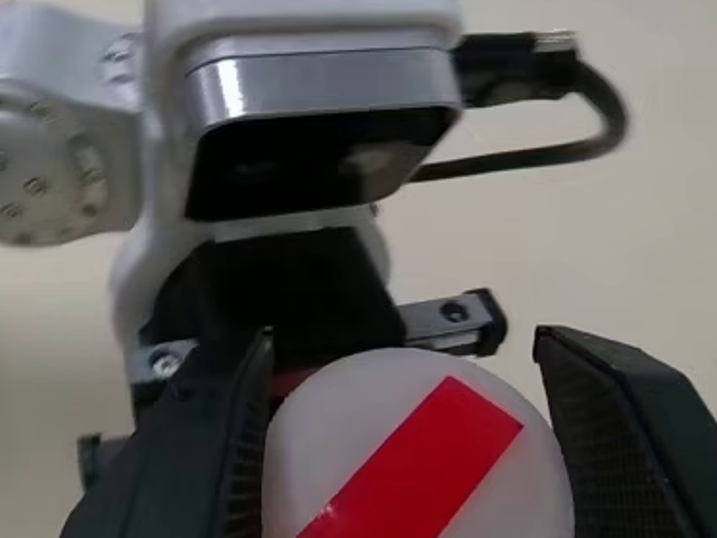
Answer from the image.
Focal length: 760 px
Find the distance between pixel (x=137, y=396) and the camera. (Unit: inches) 5.5 inches
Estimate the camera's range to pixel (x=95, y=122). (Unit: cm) 18.9 centimeters
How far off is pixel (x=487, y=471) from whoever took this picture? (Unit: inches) 3.4 inches
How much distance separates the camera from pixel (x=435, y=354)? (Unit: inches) 4.0 inches
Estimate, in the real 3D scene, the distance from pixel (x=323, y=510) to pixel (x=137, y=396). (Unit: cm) 6.9 centimeters
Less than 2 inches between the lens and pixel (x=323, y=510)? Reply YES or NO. NO
